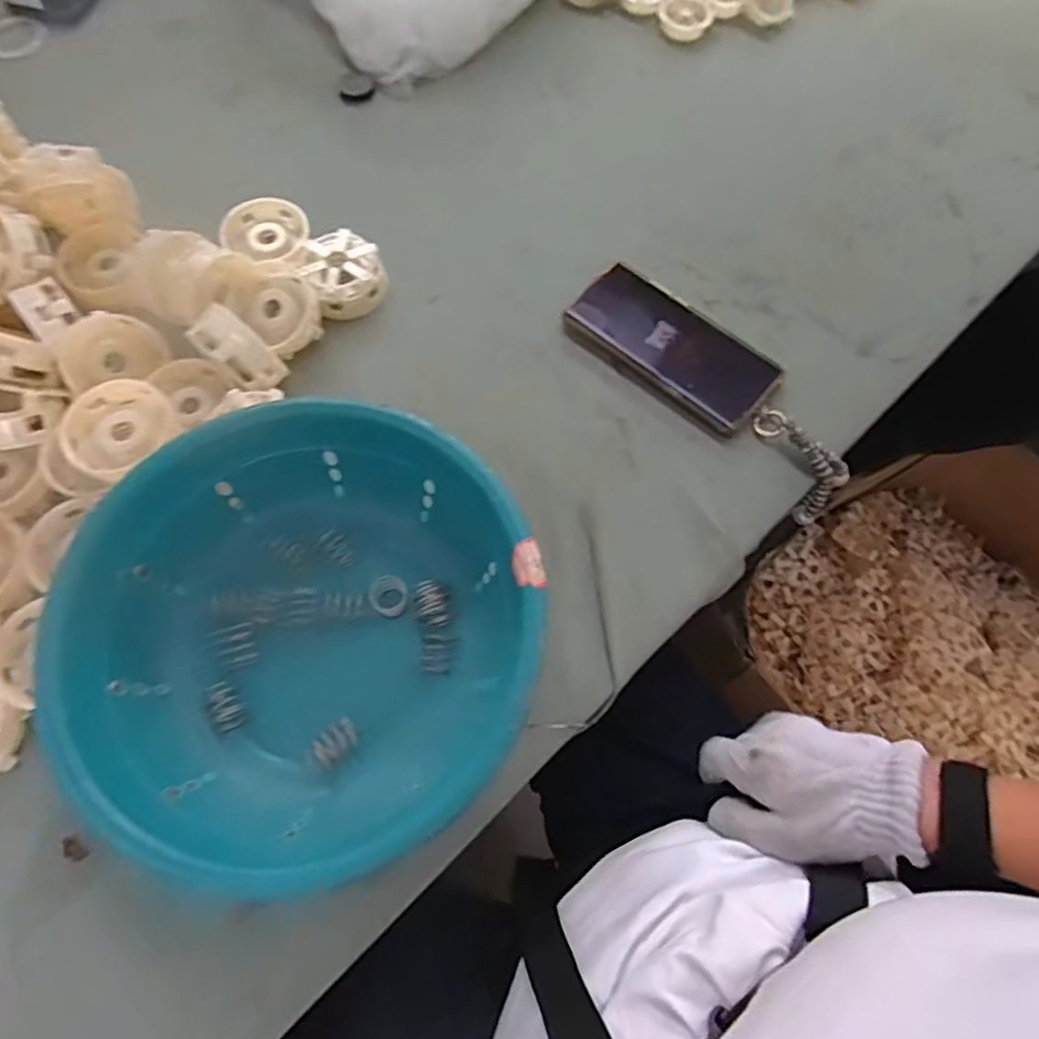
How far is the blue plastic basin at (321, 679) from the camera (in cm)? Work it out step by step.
Edge pixels: (35, 639), (545, 639)
Actual size parallel to the image plane: about 30.8 cm
Size in the image = 545 - 35 = 510 px
Focal length: about 670 px
Depth = focal length * actual size / size in the image = 670 * 30.8 / 510 = 40.5 cm
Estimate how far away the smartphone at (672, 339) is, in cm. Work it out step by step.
Edge pixels: (587, 287), (760, 409)
Actual size parallel to the image plane: about 17.2 cm
Size in the image = sqrt((760 - 587)^2 + (409 - 287)^2) = 212 px
Depth = focal length * actual size / size in the image = 670 * 17.2 / 212 = 54.4 cm
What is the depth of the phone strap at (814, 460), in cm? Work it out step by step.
Edge pixels: (751, 422), (831, 502)
Actual size parallel to the image plane: about 8.6 cm
Size in the image = sqrt((831 - 751)^2 + (502 - 422)^2) = 113 px
Depth = focal length * actual size / size in the image = 670 * 8.6 / 113 = 51.0 cm
